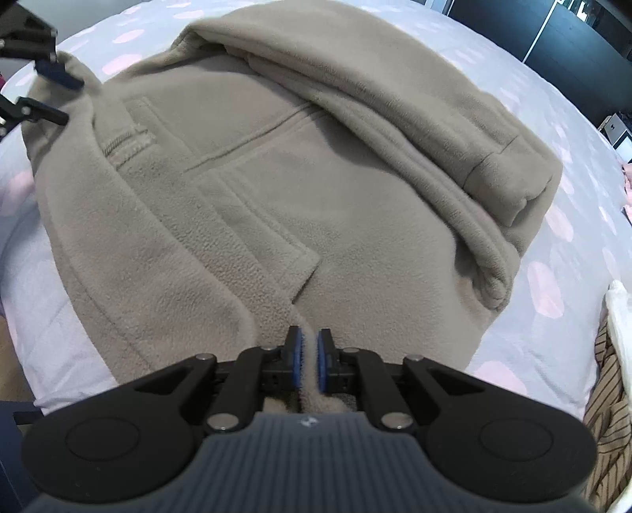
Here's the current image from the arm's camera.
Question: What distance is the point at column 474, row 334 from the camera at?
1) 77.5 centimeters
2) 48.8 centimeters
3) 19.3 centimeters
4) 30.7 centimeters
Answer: 3

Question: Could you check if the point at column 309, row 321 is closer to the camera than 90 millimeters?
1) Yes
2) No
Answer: 2

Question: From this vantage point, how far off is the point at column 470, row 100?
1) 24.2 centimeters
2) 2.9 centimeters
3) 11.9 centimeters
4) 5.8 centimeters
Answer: 1

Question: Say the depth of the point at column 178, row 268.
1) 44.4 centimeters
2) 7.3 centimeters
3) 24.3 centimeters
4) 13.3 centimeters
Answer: 4

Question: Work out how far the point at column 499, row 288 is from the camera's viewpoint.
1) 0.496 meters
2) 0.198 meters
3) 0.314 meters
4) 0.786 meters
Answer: 2

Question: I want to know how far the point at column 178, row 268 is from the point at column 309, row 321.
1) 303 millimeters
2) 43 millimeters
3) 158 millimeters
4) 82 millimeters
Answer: 4

